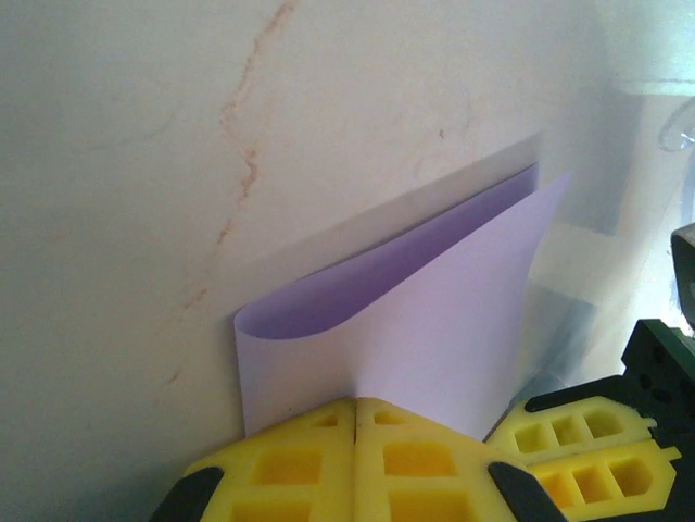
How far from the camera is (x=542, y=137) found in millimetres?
115

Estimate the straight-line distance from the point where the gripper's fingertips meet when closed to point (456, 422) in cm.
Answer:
5.5

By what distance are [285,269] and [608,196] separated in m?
0.15

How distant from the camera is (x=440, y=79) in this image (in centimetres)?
8.0

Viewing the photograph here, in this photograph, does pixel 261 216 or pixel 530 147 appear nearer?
pixel 261 216

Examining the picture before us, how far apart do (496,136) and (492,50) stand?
19 millimetres

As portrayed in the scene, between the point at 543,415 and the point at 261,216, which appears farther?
the point at 543,415

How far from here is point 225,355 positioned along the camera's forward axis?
66 millimetres

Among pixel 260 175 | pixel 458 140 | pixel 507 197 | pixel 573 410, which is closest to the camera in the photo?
pixel 260 175

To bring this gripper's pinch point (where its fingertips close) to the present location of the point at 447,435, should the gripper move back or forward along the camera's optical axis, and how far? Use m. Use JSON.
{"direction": "back", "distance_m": 0.021}

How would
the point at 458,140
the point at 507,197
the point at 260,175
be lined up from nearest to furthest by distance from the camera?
the point at 260,175 → the point at 458,140 → the point at 507,197

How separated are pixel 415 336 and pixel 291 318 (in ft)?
0.13

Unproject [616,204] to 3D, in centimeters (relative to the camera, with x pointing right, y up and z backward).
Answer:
(11.4, 2.3, -18.0)

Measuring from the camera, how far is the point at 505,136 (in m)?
0.10

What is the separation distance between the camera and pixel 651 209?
0.23m

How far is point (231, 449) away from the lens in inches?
2.73

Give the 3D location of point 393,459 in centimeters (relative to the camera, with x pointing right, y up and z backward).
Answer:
(0.8, -3.3, -7.1)

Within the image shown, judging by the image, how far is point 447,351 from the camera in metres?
0.12

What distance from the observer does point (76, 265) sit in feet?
0.16

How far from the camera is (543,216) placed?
132 mm

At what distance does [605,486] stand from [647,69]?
0.476 ft

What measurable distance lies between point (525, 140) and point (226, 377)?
91 mm

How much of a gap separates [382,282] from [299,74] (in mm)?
43

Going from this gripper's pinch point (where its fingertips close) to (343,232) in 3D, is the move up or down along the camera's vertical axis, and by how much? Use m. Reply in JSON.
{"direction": "up", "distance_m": 0.040}

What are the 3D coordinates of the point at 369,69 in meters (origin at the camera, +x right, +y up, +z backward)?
(0.003, 0.031, -0.068)

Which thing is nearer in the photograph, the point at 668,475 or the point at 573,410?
the point at 668,475

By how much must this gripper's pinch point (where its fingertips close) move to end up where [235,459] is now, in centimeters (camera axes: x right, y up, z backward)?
(-1.9, 0.4, 2.7)
